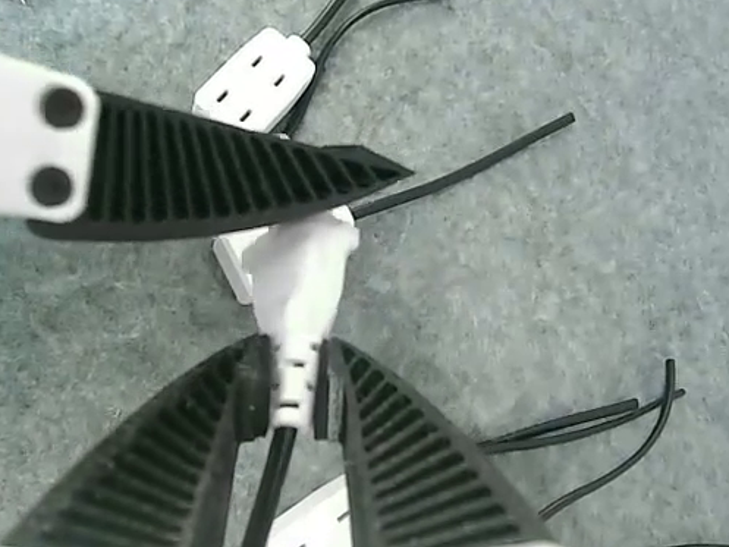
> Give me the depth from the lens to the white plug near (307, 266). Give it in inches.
4.6 in
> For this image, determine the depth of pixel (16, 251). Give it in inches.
9.7 in
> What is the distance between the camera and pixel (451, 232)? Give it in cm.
30.5 cm
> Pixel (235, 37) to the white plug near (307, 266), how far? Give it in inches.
8.0 in
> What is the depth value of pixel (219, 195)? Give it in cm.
10.3 cm
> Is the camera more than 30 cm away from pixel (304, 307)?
No
